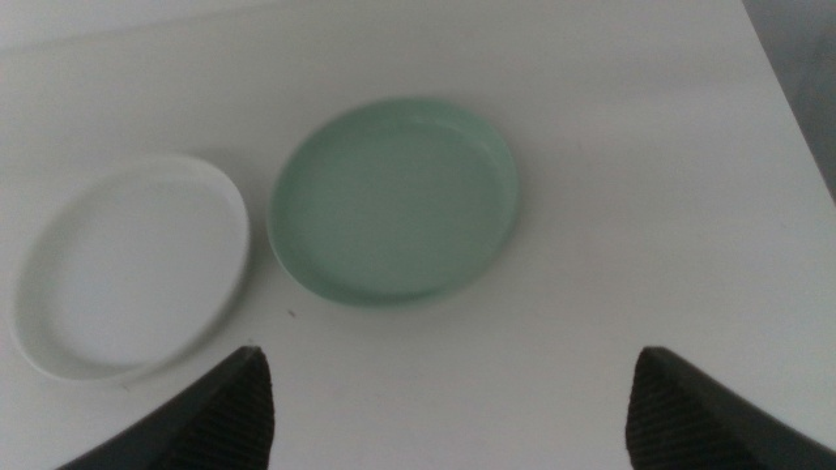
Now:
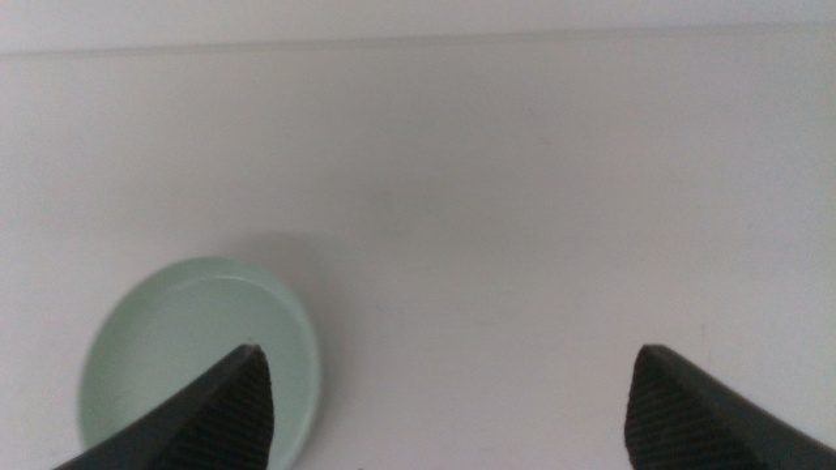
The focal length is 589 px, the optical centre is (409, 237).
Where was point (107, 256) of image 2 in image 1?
[25, 196]
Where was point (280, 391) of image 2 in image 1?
[200, 263]
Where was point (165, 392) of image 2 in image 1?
[82, 289]
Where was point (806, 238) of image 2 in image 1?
[637, 79]
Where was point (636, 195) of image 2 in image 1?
[503, 74]
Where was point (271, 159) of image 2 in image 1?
[186, 100]
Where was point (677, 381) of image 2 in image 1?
on the gripper
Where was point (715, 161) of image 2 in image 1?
[560, 43]
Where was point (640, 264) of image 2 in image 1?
[512, 117]
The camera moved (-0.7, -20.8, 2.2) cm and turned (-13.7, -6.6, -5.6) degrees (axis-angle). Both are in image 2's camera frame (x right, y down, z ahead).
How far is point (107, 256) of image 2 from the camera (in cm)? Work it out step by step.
In image 1: (25, 196)
Lens distortion: small
Corrected for the turn = (25, 196) rotated by (13.7, 6.6, 5.6) degrees = (111, 23)
Disparity in y = 23 - 256 = -233 px
Pixels from centre = 23 - 237 = -214 px
Depth = (focal length · move down - pixels from centre · move ahead) / disparity = (589 · (-20.8) - (-214) · 2.2) / (-233) = (-12251.2 - (-470.8)) / (-233) = -11780.4 / (-233) = 50.6 cm
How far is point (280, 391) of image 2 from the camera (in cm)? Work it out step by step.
In image 1: (200, 263)
Lens distortion: small
Corrected for the turn = (200, 263) rotated by (13.7, 6.6, 5.6) degrees = (276, 105)
Disparity in y = 105 - 391 = -286 px
Pixels from centre = 105 - 237 = -132 px
Depth = (focal length · move down - pixels from centre · move ahead) / disparity = (589 · (-20.8) - (-132) · 2.2) / (-286) = (-12251.2 - (-290.4)) / (-286) = -11960.8 / (-286) = 41.8 cm
